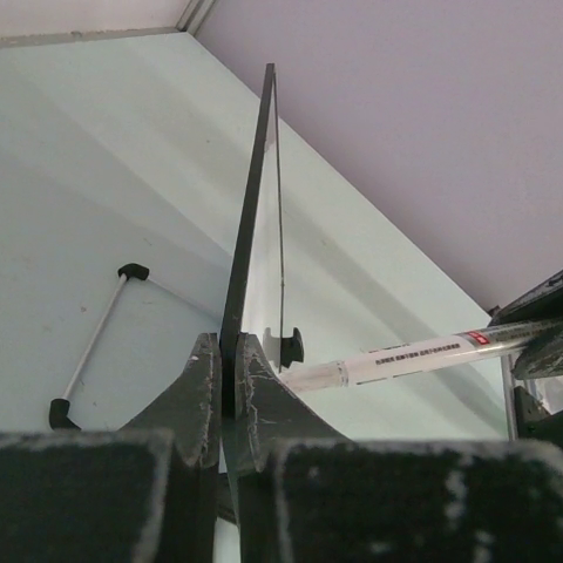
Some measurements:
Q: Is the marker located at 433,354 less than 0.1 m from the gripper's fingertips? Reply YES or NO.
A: YES
